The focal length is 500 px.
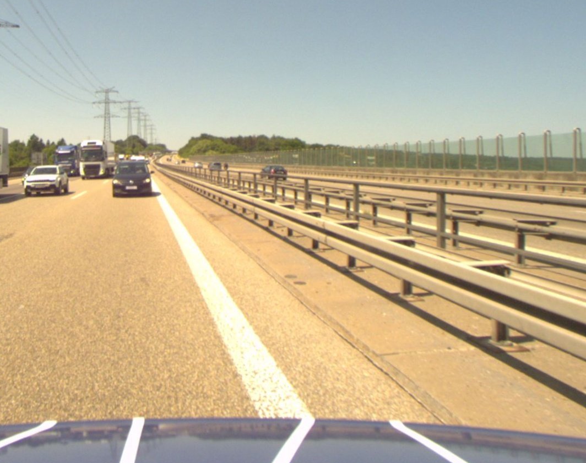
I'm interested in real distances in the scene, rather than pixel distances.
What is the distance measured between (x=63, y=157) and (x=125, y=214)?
156ft

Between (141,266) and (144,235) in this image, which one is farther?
(144,235)

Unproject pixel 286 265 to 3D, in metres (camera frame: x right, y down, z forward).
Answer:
(-0.21, 0.51, 8.05)

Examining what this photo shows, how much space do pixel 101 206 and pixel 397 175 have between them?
36.0 m

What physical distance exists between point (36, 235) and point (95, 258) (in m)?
3.29

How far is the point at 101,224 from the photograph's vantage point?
41.1 ft

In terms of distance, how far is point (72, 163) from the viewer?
2167 inches

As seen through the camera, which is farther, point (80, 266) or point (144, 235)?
point (144, 235)

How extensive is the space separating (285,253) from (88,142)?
42589 millimetres

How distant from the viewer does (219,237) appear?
11.1m

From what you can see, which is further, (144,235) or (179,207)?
(179,207)

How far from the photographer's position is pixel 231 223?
12666 mm

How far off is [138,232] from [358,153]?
166 ft

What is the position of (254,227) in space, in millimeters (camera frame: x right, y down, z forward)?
(-1001, -89, 11981)

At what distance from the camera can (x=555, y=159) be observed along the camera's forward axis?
35726 millimetres

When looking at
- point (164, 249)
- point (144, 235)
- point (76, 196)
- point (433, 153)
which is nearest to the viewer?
point (164, 249)

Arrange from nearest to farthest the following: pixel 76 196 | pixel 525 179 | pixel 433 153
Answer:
1. pixel 76 196
2. pixel 525 179
3. pixel 433 153

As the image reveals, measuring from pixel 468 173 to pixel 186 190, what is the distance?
2372 centimetres

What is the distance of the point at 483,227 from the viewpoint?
29.1ft

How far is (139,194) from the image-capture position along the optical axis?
2068 cm

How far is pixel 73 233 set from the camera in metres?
10.9

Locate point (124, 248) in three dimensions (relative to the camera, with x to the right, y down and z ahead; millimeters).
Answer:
(-3233, 381, 9243)

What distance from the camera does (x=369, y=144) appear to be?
58.1 m
